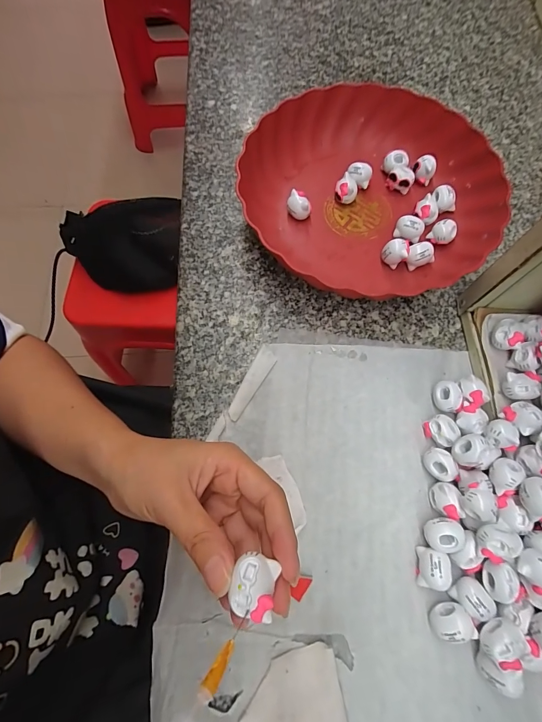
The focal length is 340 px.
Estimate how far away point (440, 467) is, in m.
0.251
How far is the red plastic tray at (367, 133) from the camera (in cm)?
33.5
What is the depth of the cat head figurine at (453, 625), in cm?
22.6
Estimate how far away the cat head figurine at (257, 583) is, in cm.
15.2
